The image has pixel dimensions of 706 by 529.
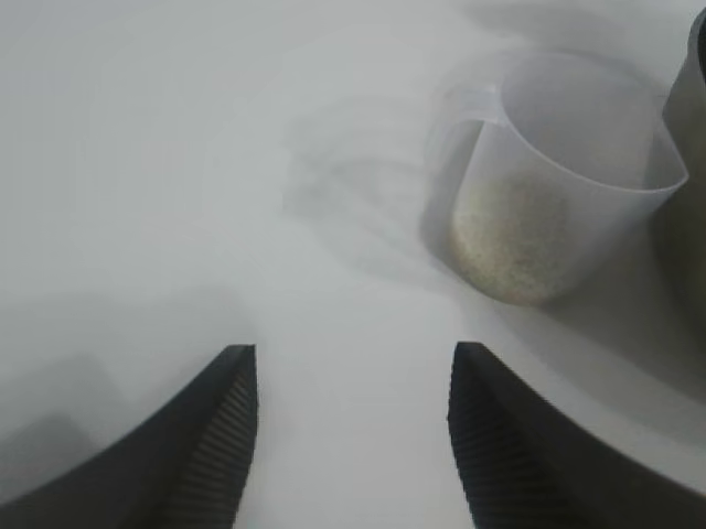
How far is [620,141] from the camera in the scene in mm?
231

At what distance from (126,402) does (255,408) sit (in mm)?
85

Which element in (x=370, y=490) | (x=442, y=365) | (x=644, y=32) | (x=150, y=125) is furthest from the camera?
(x=644, y=32)

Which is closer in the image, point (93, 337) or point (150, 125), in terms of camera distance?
point (93, 337)

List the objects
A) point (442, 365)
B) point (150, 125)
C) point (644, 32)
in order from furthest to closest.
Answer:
point (644, 32), point (150, 125), point (442, 365)

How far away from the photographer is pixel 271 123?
275 mm

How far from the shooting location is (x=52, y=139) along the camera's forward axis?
0.24 m

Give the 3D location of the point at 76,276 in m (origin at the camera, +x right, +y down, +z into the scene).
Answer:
(-0.103, 0.010, 0.208)

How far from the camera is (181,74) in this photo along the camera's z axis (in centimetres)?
28.5

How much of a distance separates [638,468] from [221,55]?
28.2 cm

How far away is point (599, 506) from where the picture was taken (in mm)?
65

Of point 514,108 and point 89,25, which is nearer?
point 514,108

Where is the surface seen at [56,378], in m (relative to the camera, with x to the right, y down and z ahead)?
(-0.098, 0.042, 0.185)

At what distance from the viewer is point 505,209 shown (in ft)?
0.66

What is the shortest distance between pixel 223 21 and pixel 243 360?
264mm

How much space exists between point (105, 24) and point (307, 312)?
19.9 centimetres

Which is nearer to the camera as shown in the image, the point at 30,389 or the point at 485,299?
the point at 30,389

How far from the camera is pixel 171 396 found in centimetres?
18.8

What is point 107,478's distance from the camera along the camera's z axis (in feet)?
0.23

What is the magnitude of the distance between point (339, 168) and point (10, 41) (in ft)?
0.56

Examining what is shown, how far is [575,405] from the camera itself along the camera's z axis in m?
0.21

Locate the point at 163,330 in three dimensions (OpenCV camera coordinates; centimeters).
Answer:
(-6.9, 2.9, 20.1)

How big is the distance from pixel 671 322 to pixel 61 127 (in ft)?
0.91
